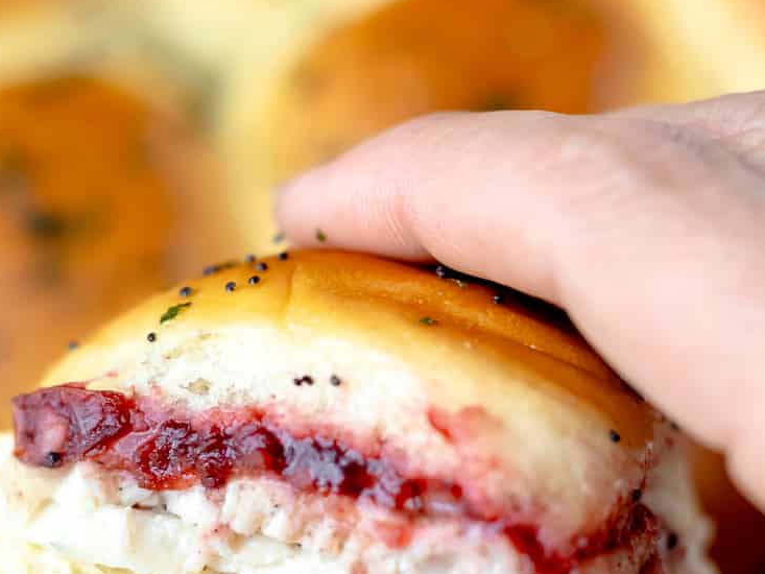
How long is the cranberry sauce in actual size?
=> It's 54mm long.
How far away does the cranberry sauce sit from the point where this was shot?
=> Its depth is about 225mm.
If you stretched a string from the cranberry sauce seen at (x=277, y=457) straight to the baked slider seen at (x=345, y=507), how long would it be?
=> I'd say 8mm.
